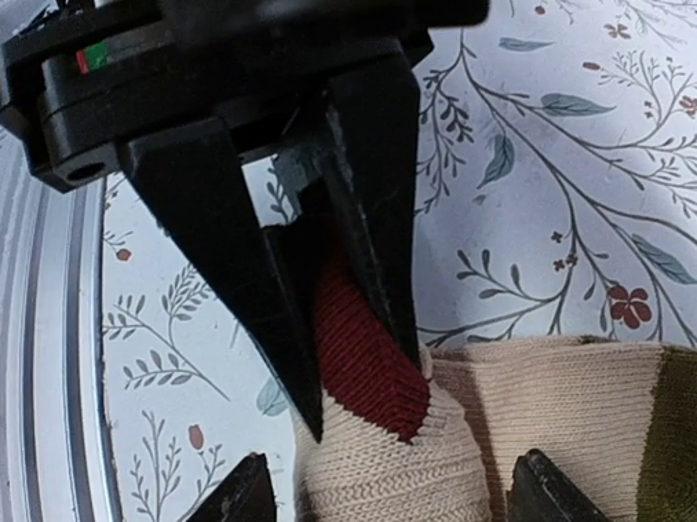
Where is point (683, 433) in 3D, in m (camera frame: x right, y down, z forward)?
(0.080, 0.044, 0.089)

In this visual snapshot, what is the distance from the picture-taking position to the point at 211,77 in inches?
2.95

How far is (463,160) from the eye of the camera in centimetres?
17.0

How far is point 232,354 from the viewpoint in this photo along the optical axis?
0.509 ft

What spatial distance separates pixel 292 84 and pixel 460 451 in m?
0.08

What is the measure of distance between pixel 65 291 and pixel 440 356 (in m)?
0.16

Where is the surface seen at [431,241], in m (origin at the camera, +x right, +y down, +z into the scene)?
(0.028, -0.006, 0.157)

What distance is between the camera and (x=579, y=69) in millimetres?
179

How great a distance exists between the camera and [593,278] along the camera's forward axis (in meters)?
0.14

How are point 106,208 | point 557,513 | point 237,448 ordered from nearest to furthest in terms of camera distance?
point 557,513
point 237,448
point 106,208

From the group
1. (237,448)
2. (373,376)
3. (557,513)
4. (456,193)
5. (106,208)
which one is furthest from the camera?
(106,208)

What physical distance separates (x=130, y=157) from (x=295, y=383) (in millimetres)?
55

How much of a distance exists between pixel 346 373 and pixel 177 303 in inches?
3.90

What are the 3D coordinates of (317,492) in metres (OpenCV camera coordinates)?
(-0.007, 0.048, 0.090)

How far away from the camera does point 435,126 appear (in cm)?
18.1

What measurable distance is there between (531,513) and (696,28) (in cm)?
24.9

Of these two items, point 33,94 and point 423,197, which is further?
point 423,197

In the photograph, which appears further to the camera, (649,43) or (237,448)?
(649,43)

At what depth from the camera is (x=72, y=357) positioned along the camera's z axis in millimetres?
170

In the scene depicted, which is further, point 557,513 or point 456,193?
point 456,193

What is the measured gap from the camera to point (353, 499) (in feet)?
0.28

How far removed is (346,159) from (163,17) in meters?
0.04

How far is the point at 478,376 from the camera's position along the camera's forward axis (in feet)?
0.40
